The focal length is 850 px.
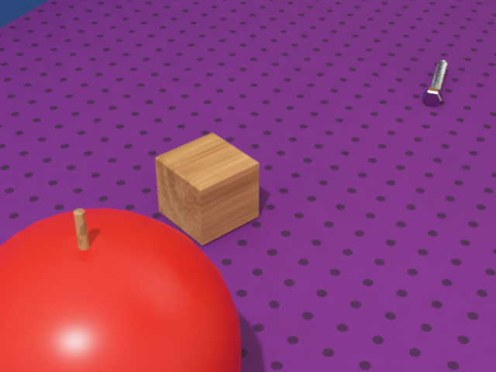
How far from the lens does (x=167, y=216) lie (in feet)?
1.022

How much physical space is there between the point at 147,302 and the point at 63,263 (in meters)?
0.021

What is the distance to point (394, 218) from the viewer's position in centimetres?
31.4

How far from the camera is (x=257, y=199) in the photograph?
1.009 ft

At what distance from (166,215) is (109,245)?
0.116 metres

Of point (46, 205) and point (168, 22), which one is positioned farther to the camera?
point (168, 22)

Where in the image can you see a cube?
[208, 187]

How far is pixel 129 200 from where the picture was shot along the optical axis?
32.3cm

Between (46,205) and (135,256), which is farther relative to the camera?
(46,205)

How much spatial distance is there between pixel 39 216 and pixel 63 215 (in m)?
0.107

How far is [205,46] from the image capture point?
43.1cm

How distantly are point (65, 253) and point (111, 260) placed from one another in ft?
0.036

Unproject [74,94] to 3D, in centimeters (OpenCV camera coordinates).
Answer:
(-8.0, -4.2, 39.0)

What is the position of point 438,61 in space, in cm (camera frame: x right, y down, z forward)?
(9.4, -6.1, 41.7)

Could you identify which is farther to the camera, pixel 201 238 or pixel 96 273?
pixel 201 238

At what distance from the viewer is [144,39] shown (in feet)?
1.435

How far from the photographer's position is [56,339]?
180mm

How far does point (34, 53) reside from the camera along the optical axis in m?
0.423
